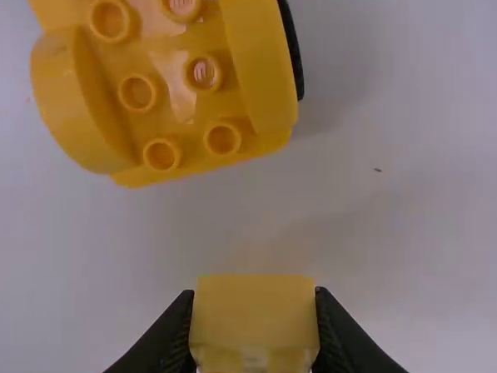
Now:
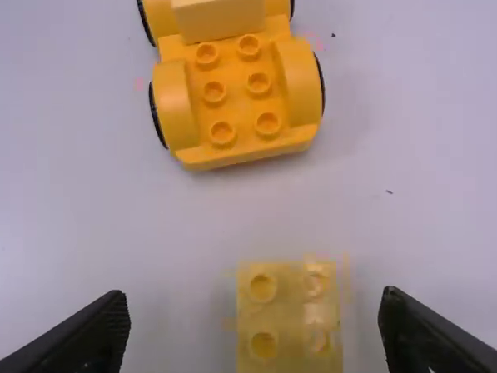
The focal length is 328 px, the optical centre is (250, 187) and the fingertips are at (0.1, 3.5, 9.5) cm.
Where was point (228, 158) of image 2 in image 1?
[176, 174]
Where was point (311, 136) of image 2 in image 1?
[284, 141]
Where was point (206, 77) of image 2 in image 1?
[122, 62]
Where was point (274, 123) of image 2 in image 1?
[231, 135]
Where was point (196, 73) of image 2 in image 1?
[105, 54]
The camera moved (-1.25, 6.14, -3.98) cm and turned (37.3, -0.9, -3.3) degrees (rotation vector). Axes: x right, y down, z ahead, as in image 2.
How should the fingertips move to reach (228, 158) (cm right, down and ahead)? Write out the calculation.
Same point in image 1: (176, 174)
Lens distortion: small
Corrected for the turn = (176, 174) rotated by (-37.3, 0.9, 3.3) degrees = (160, 411)
Shift in y = 411 - 158 = 253 px
Pixels from centre = 411 - 187 = 224 px
Depth = (focal length · move down - pixels from centre · move ahead) / shift = (328 · 6.14 - 224 · (-3.98)) / 253 = (2013.92 - (-891.52)) / 253 = 2905.44 / 253 = 11.5 cm
Right of the camera = (x - centre x) · depth / focal length = (228 - 250) · 11.5 / 328 = -0.8 cm
Down from the camera = (y - centre y) · depth / focal length = (158 - 187) · 11.5 / 328 = -1.0 cm
Offset = (right, down, depth) - fingertips = (-0.8, -1.0, 11.5) - (0.1, 3.5, 9.5) = (-0.9, -4.5, 2.0) cm
Between the fingers? no
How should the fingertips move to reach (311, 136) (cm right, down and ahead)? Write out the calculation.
Same point in image 1: (284, 141)
Lens distortion: small
Corrected for the turn = (284, 141) rotated by (-37.3, 0.9, 3.3) degrees = (290, 374)
Shift in y = 374 - 136 = 238 px
Pixels from centre = 374 - 187 = 187 px
Depth = (focal length · move down - pixels from centre · move ahead) / shift = (328 · 6.14 - 187 · (-3.98)) / 238 = (2013.92 - (-744.26)) / 238 = 2758.18 / 238 = 11.6 cm
Right of the camera = (x - centre x) · depth / focal length = (311 - 250) · 11.6 / 328 = 2.2 cm
Down from the camera = (y - centre y) · depth / focal length = (136 - 187) · 11.6 / 328 = -1.8 cm
Offset = (right, down, depth) - fingertips = (2.2, -1.8, 11.6) - (0.1, 3.5, 9.5) = (2.1, -5.3, 2.1) cm
Between the fingers? no
